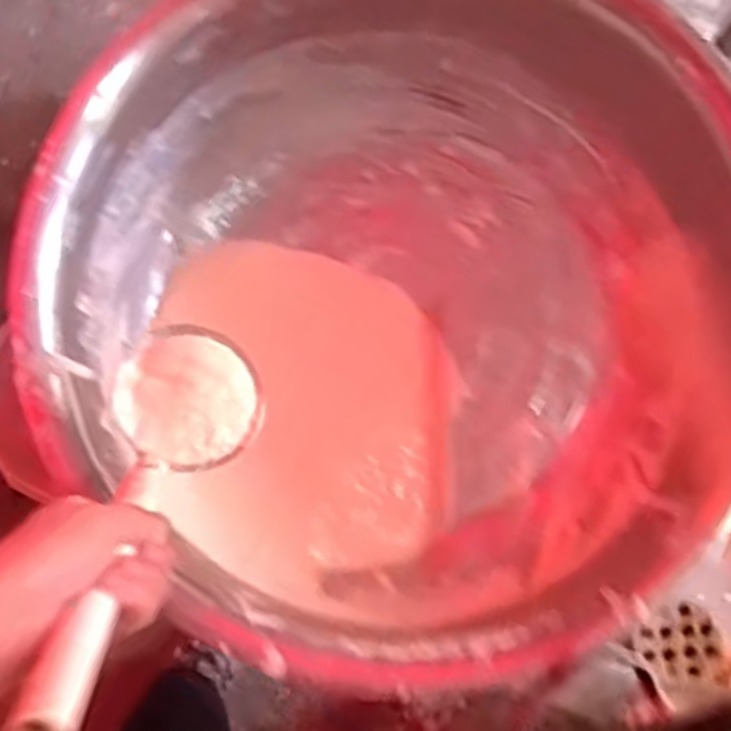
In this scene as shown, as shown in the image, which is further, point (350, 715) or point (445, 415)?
point (350, 715)

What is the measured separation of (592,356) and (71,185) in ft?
1.382

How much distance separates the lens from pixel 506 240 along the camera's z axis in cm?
77.1

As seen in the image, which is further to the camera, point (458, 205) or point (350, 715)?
point (350, 715)

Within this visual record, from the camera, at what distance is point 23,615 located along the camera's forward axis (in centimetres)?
37.1

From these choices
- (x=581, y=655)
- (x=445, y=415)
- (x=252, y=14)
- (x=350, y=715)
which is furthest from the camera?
(x=350, y=715)

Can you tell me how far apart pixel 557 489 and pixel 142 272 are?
37.0 cm

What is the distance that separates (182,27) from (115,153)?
0.103m

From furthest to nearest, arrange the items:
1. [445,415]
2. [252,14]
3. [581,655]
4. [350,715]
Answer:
[350,715] > [445,415] > [252,14] > [581,655]

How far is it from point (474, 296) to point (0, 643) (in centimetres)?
49.9

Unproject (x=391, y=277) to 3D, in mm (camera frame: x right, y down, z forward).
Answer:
(22, -74, 783)

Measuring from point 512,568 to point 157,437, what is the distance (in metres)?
0.293

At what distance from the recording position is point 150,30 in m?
0.665

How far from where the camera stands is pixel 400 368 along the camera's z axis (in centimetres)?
76.9

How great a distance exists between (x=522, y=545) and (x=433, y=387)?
0.470 ft

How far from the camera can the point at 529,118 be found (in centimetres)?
76.9

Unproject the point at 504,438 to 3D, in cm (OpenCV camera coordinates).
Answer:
(11.1, 5.8, 75.3)

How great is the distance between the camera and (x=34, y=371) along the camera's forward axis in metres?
0.614

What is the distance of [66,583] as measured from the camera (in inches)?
15.38

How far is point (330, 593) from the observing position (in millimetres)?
702

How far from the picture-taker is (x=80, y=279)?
68.0 cm

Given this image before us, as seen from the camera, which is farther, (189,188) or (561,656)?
(189,188)

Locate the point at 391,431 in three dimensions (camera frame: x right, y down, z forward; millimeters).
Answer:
(21, 54, 759)
